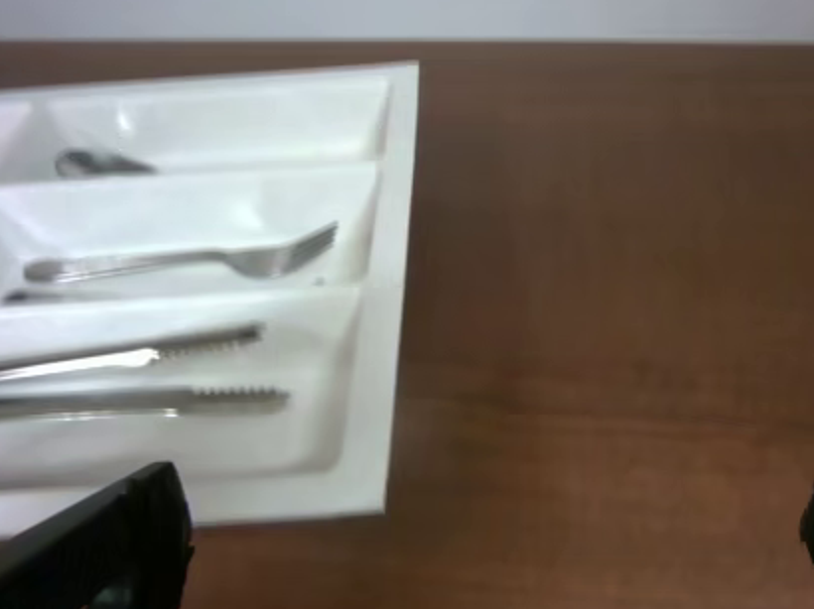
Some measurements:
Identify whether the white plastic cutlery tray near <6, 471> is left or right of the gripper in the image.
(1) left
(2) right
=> (1) left
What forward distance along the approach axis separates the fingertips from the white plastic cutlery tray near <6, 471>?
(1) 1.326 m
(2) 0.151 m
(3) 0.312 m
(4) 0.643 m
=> (2) 0.151 m
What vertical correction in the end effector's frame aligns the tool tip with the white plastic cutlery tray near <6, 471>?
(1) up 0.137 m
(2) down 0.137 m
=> (2) down 0.137 m
